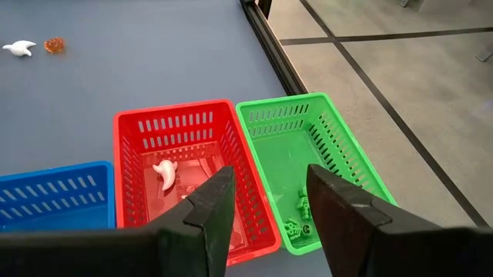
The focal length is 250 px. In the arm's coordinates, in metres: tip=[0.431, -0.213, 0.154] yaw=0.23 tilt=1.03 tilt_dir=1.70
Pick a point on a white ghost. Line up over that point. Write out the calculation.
White ghost: pixel (18, 48)
Where the gripper would land: (228, 260)
Offset right in the picture ≈ -0.288 m
Offset up in the picture ≈ 0.240 m
Picture right, in the arm's axes = (cos(yaw), sin(yaw)) = (cos(0.23), sin(0.23)) = (0.974, 0.228)
Picture up, in the arm's axes = (-sin(yaw), cos(yaw)) = (-0.228, 0.974)
Move = offset right · picture right + offset up · picture up = -0.288 · (0.974, 0.228) + 0.240 · (-0.228, 0.974) = (-0.335, 0.168) m
New position = tip + move = (0.431, -0.213) + (-0.335, 0.168) = (0.096, -0.045) m
Length of the move = √((-0.335)² + 0.168²) = 0.375 m
Lined up before the move (within 0.02 m)? 0.375 ≥ 0.02, so no
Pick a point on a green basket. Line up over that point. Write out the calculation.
Green basket: pixel (298, 135)
Where the gripper would land: (228, 260)
Offset right in the picture ≈ 0.082 m
Offset up in the picture ≈ 0.148 m
Picture right, in the arm's axes = (cos(yaw), sin(yaw)) = (cos(0.23), sin(0.23)) = (0.974, 0.228)
Picture up, in the arm's axes = (-sin(yaw), cos(yaw)) = (-0.228, 0.974)
Move = offset right · picture right + offset up · picture up = 0.082 · (0.974, 0.228) + 0.148 · (-0.228, 0.974) = (0.046, 0.163) m
New position = tip + move = (0.431, -0.213) + (0.046, 0.163) = (0.477, -0.050) m
Length of the move = √(0.046² + 0.163²) = 0.169 m
Lined up before the move (within 0.02 m)? 0.169 ≥ 0.02, so no
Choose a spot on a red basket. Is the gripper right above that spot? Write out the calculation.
Red basket: pixel (189, 134)
Where the gripper would land: (228, 260)
Offset right in the picture ≈ -0.052 m
Offset up in the picture ≈ 0.121 m
Picture right, in the arm's axes = (cos(yaw), sin(yaw)) = (cos(0.23), sin(0.23)) = (0.974, 0.228)
Picture up, in the arm's axes = (-sin(yaw), cos(yaw)) = (-0.228, 0.974)
Move = offset right · picture right + offset up · picture up = -0.052 · (0.974, 0.228) + 0.121 · (-0.228, 0.974) = (-0.078, 0.106) m
New position = tip + move = (0.431, -0.213) + (-0.078, 0.106) = (0.353, -0.107) m
Length of the move = √((-0.078)² + 0.106²) = 0.132 m
Lined up (within 0.02 m)? 0.132 ≥ 0.02, so no
